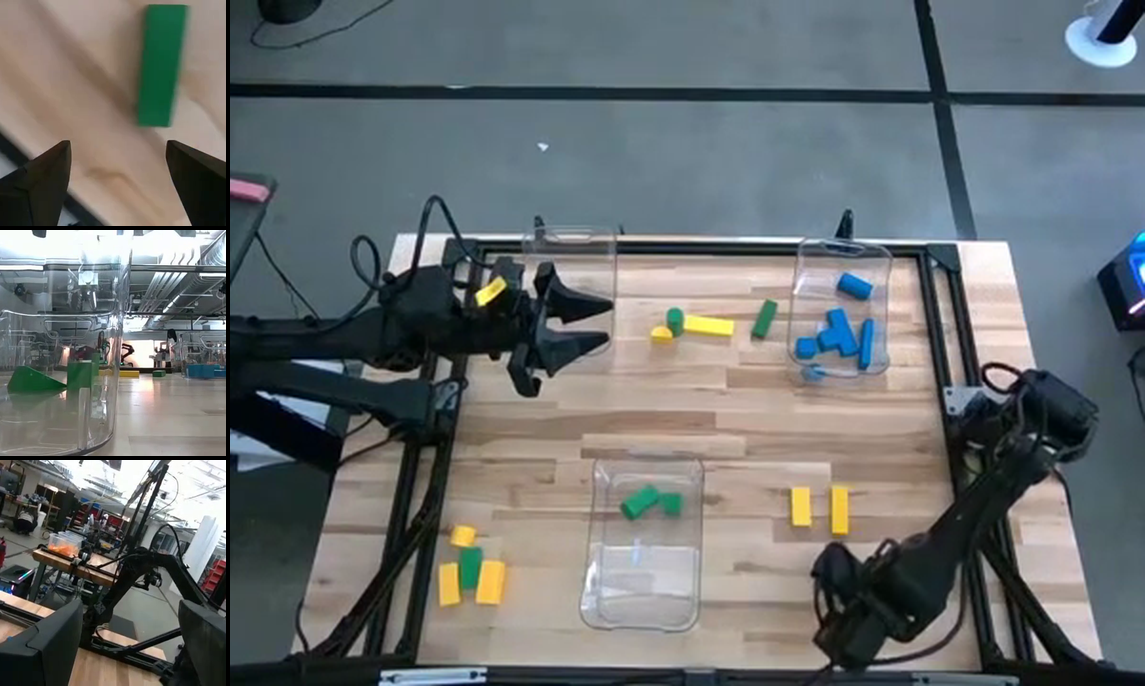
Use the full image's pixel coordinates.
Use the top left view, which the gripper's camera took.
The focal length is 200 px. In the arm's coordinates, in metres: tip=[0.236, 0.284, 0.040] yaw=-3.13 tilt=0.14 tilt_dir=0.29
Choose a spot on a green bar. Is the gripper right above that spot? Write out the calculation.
Green bar: pixel (161, 63)
Going straight down, the gripper lands at: (124, 111)
Offset right in the picture ≈ 0.021 m
Offset up in the picture ≈ 0.039 m
Picture right, in the arm's axes = (cos(yaw), sin(yaw)) = (cos(-3.13), sin(-3.13)) = (-1.000, -0.012)
Picture up, in the arm's axes = (-sin(yaw), cos(yaw)) = (0.012, -1.000)
Move = offset right × picture right + offset up × picture up = 0.021 × (-1.000, -0.012) + 0.039 × (0.012, -1.000) = (-0.021, -0.039) m
Goal = tip + move = (0.236, 0.284) + (-0.021, -0.039) = (0.215, 0.245) m
Length of the move = √((-0.021)² + (-0.039)²) = 0.044 m
Lined up (within 0.02 m)? 0.044 ≥ 0.02, so no
